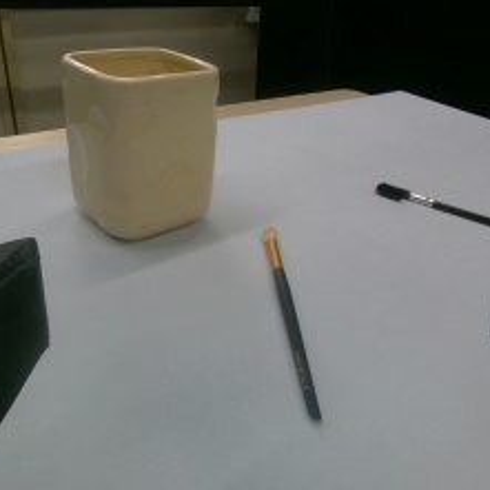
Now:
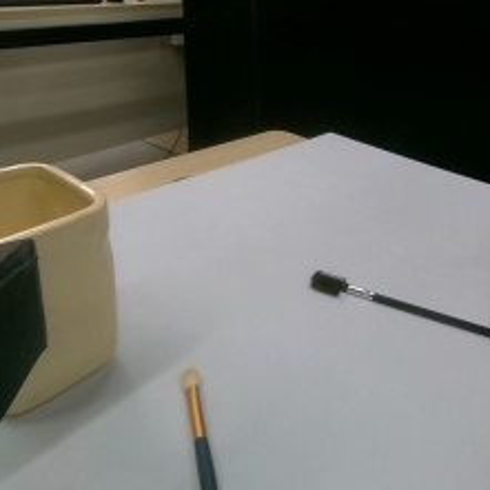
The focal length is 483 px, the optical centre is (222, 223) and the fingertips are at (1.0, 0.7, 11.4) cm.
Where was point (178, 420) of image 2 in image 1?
[258, 259]
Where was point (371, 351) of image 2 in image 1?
[427, 238]
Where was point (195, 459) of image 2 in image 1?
[274, 281]
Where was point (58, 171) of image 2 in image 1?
[177, 54]
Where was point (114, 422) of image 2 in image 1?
[205, 255]
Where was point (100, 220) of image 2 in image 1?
[212, 82]
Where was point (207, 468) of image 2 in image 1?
[283, 288]
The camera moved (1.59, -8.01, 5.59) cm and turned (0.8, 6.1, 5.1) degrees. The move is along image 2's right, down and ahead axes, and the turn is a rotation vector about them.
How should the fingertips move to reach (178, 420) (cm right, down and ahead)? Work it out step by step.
Same point in image 1: (258, 259)
Lens distortion: small
With the camera's turn undone = (258, 259) rotated by (-0.8, -6.1, -5.1) degrees = (210, 265)
Parallax in y = 265 − 420 = -155 px
Pixels from centre = 265 − 223 = 42 px
Depth = (focal length × move down − pixels from centre × move ahead) ÷ parallax = (483 × (-8.01) − 42 × 5.59) ÷ (-155) = (-3868.83 − 234.78) ÷ (-155) = -4103.61 ÷ (-155) = 26.5 cm
Right of the camera = (x − centre x) × depth ÷ focal length = (178 − 222) × 26.5 ÷ 483 = -2.4 cm
Down from the camera = (y − centre y) × depth ÷ focal length = (420 − 223) × 26.5 ÷ 483 = 10.8 cm
Offset = (right, down, depth) − fingertips = (-2.4, 10.8, 26.5) − (1.0, 0.7, 11.4) = (-3.4, 10.1, 15.1) cm
Between the fingers? no
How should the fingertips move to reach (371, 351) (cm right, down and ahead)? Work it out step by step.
Same point in image 1: (427, 238)
Lens distortion: small
With the camera's turn undone = (427, 238) rotated by (-0.8, -6.1, -5.1) degrees = (370, 229)
Parallax in y = 229 − 351 = -122 px
Pixels from centre = 229 − 223 = 6 px
Depth = (focal length × move down − pixels from centre × move ahead) ÷ parallax = (483 × (-8.01) − 6 × 5.59) ÷ (-122) = (-3868.83 − 33.54) ÷ (-122) = -3902.37 ÷ (-122) = 32.0 cm
Right of the camera = (x − centre x) × depth ÷ focal length = (371 − 222) × 32.0 ÷ 483 = 9.9 cm
Down from the camera = (y − centre y) × depth ÷ focal length = (351 − 223) × 32.0 ÷ 483 = 8.5 cm
Offset = (right, down, depth) − fingertips = (9.9, 8.5, 32.0) − (1.0, 0.7, 11.4) = (8.9, 7.8, 20.6) cm
Between the fingers? no
